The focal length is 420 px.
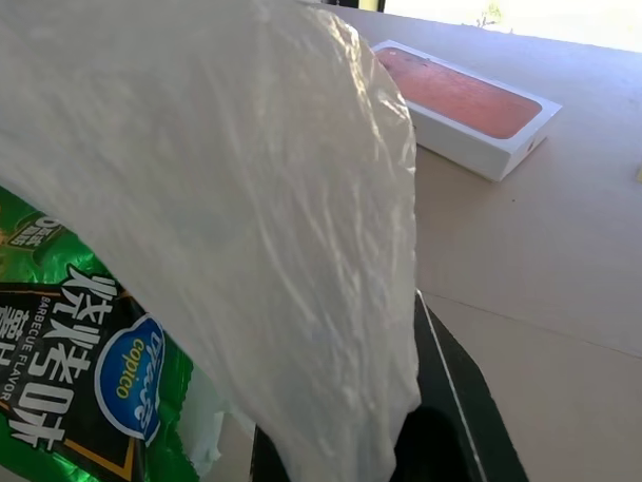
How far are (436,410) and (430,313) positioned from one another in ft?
0.066

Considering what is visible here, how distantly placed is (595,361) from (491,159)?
0.154m

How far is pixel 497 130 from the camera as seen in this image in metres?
0.319

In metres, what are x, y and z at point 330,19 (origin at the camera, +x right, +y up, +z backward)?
(0.002, 0.053, -0.099)

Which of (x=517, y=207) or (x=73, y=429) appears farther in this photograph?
(x=517, y=207)

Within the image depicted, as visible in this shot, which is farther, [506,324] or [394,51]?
[394,51]

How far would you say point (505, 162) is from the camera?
0.306 metres

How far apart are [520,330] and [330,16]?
19.8cm

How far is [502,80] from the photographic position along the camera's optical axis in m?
0.404

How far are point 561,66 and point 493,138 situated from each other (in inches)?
7.68

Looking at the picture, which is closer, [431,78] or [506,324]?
[506,324]

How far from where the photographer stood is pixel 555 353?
0.728 ft

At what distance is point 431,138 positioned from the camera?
1.092 feet

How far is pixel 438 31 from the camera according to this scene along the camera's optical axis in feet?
1.542

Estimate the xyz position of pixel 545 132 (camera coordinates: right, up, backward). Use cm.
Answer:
(18.4, 8.9, -34.5)

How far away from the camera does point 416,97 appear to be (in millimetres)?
342

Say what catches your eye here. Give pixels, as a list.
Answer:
- plastic bag [240, 204]

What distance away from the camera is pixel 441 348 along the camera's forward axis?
0.231 ft
